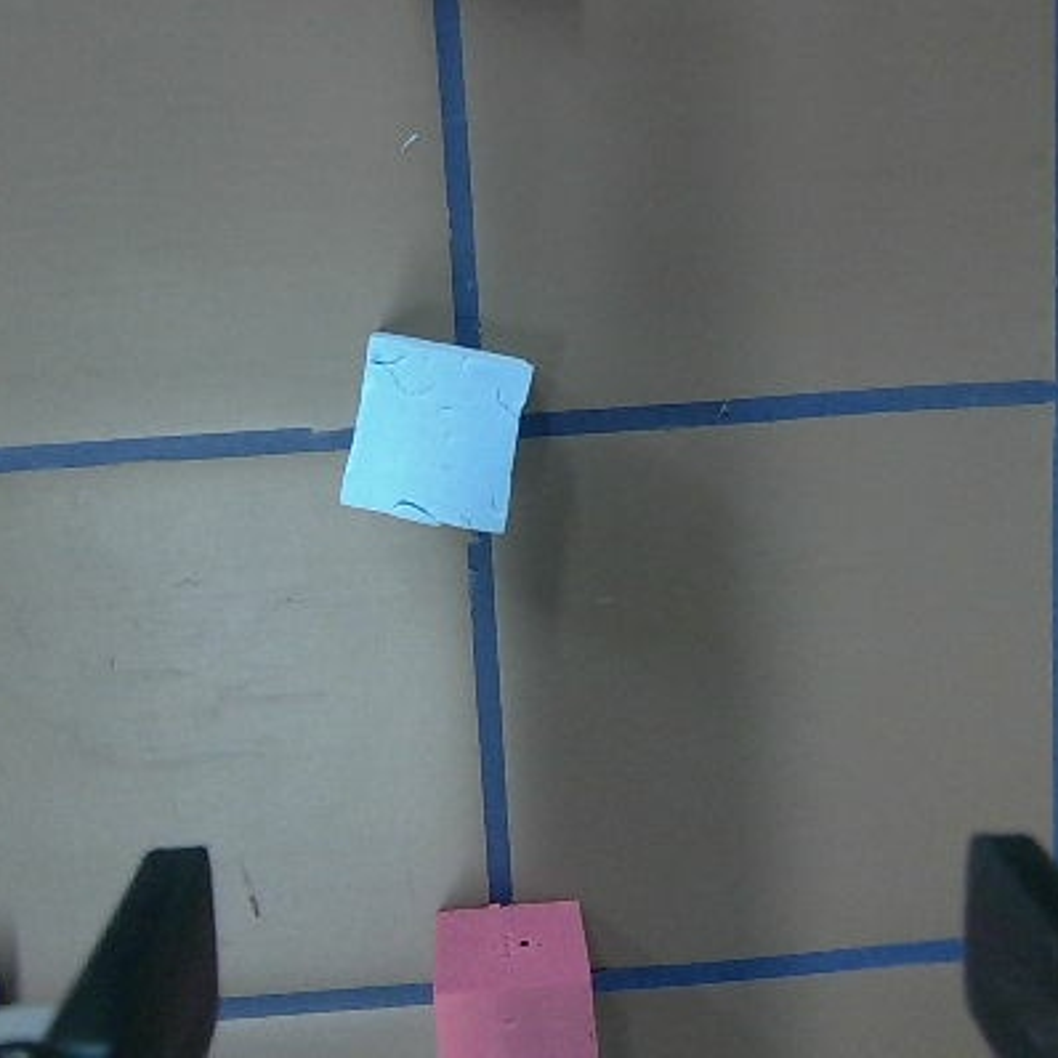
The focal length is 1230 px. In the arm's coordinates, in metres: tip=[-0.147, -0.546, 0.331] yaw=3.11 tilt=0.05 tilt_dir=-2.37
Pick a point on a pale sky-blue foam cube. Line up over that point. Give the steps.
Pale sky-blue foam cube: at (439, 405)
Spot straight below the gripper: (499, 529)
Error right in the picture ≈ -0.020 m
Error up in the picture ≈ 0.044 m
Picture right, in the arm's axes = (cos(yaw), sin(yaw)) = (cos(3.11), sin(3.11)) = (-1.000, 0.032)
Picture up, in the arm's axes = (-sin(yaw), cos(yaw)) = (-0.032, -1.000)
Move = error right × picture right + error up × picture up = -0.020 × (-1.000, 0.032) + 0.044 × (-0.032, -1.000) = (0.019, -0.045) m
New position = tip + move = (-0.147, -0.546) + (0.019, -0.045) = (-0.128, -0.591) m
Length of the move = √(0.019² + (-0.045)²) = 0.049 m
Lined up before the move (within 0.02 m)? 0.049 ≥ 0.02, so no
